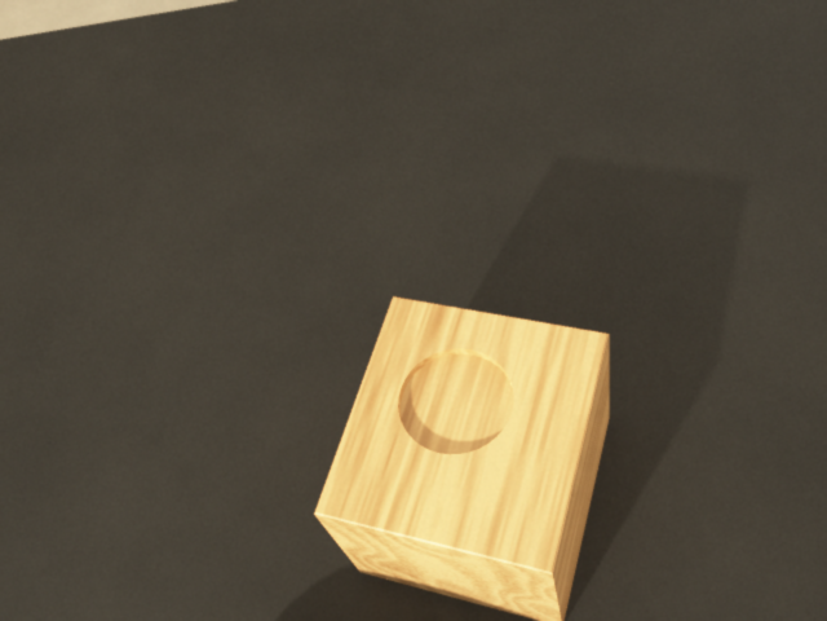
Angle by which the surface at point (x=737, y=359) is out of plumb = 90°
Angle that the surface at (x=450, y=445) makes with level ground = 0°
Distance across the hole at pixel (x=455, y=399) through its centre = 1.4 inches
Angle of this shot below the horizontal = 57°
